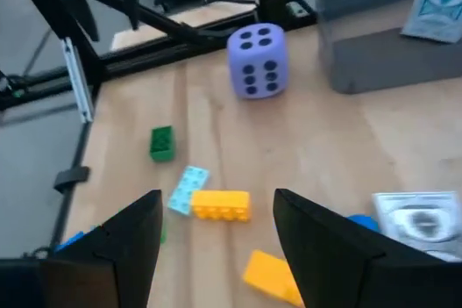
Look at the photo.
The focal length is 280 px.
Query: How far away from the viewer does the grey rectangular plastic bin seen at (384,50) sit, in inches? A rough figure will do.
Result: Roughly 16 inches.
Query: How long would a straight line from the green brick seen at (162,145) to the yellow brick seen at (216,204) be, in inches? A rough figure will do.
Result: Around 5 inches.
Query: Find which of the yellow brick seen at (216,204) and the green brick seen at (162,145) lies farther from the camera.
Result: The green brick is the farther one.
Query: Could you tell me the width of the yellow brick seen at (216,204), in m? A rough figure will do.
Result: I'd say 0.03 metres.
